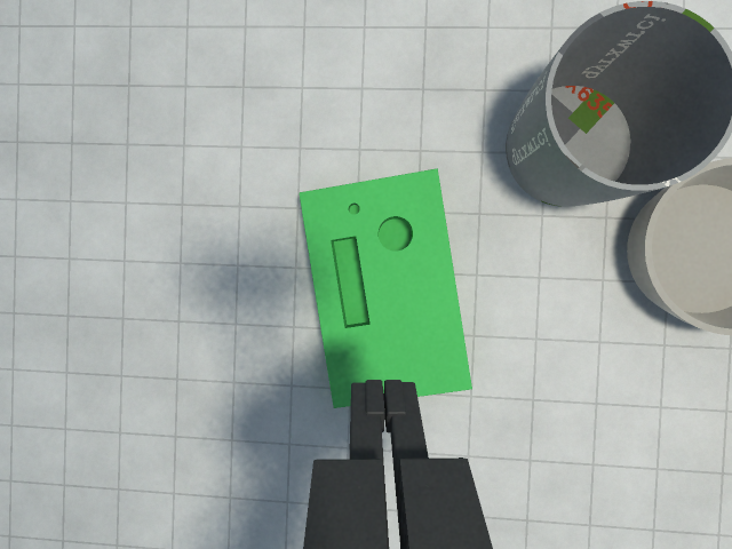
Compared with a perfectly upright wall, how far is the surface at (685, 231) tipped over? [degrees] 90
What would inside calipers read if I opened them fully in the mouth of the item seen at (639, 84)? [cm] 9.6
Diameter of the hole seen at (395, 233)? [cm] 2.6
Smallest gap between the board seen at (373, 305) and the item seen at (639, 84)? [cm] 5.4
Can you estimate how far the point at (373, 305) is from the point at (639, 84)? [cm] 23.7
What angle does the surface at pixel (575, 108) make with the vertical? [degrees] 90
